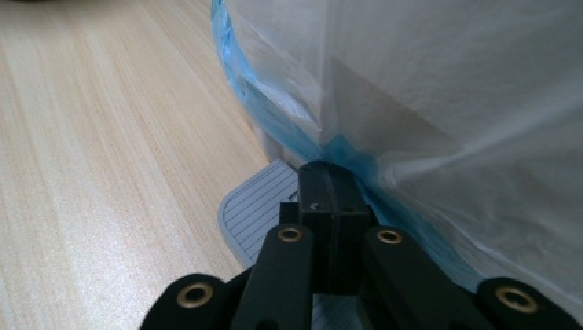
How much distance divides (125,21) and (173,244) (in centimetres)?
15.7

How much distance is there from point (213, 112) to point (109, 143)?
1.95 inches

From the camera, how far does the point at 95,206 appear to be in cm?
11.8

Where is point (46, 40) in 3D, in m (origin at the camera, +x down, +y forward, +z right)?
(-0.073, 0.173, -0.143)

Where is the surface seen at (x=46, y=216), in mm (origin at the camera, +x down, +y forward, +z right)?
(20, 114, -94)

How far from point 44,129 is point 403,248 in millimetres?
160

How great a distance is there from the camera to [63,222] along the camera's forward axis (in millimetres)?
113

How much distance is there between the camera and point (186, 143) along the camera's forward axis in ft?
0.454

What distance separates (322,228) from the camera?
0.246 feet

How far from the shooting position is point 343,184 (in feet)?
0.278

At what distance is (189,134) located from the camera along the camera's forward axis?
0.464ft

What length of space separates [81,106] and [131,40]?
5.7 cm

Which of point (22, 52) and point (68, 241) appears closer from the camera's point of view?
point (68, 241)

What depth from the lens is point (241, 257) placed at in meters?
0.103

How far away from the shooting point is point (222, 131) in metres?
0.144

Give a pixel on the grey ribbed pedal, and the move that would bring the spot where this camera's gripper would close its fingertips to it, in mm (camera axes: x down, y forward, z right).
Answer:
(257, 206), offset (7, -2, -21)

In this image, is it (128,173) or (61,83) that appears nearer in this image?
(128,173)

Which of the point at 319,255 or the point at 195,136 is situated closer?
the point at 319,255
